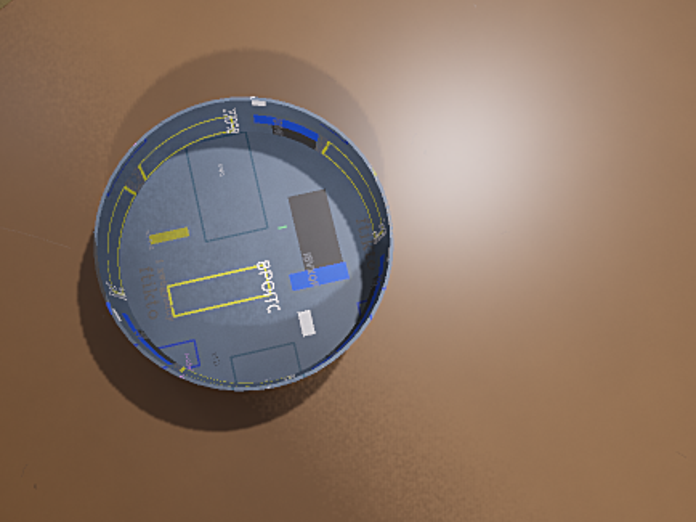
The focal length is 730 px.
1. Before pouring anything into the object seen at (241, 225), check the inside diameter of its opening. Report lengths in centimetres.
13.1
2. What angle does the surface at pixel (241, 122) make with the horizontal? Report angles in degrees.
83
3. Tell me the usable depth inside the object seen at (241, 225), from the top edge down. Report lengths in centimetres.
3.4
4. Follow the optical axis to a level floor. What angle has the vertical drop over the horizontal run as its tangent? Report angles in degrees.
78
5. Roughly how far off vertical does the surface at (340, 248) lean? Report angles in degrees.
90
